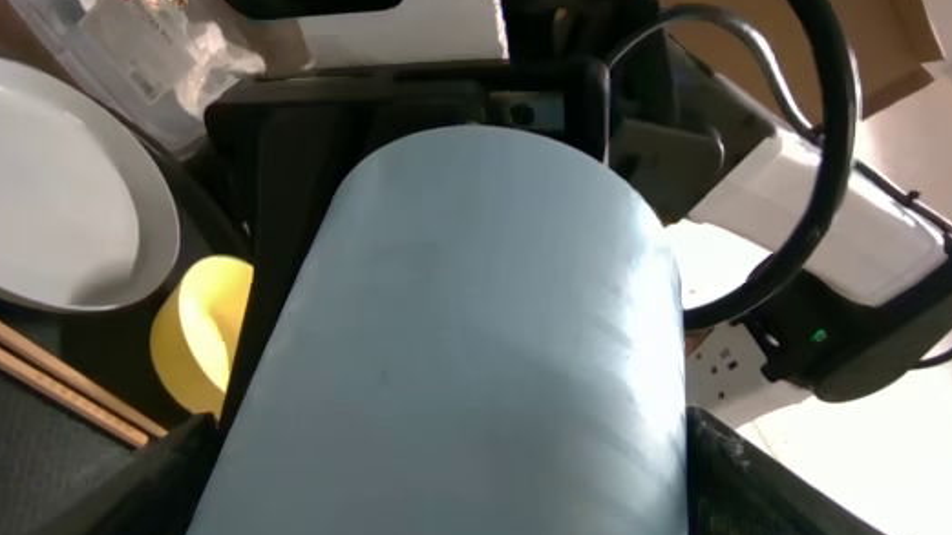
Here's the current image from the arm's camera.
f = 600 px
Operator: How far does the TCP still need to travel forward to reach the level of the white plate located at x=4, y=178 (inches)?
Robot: roughly 10.7in
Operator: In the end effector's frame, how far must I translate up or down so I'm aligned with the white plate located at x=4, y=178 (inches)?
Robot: 2.2in down
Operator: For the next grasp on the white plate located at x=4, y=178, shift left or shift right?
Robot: left
